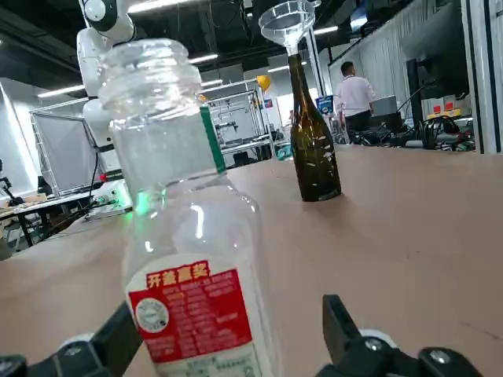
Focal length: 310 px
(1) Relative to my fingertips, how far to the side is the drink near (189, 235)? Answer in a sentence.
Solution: The TCP must translate sideways to align with the drink near (189, 235), by 1.0 cm to the left.
